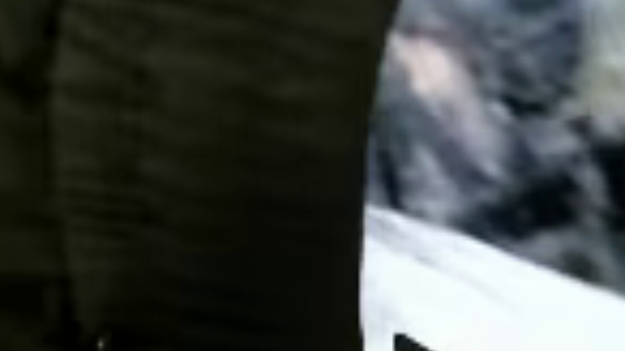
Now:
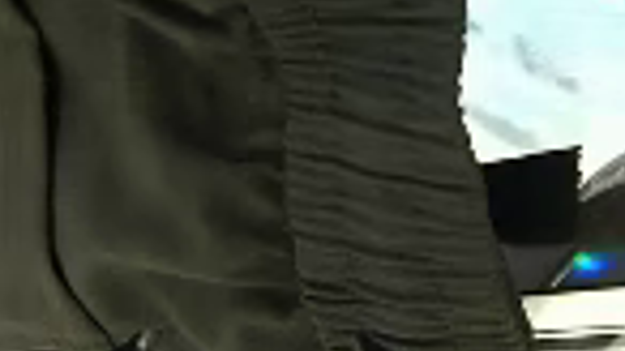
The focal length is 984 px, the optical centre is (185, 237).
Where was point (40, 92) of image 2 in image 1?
out of view
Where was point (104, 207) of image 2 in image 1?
out of view
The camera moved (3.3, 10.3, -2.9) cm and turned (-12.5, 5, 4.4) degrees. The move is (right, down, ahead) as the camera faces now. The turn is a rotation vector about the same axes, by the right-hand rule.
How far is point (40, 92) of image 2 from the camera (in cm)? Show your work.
Same point in image 1: out of view, so can't triangulate
Depth by eye ≈ 22.9 cm
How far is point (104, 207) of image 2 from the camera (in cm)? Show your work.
Same point in image 1: out of view, so can't triangulate
Depth by eye ≈ 23.1 cm
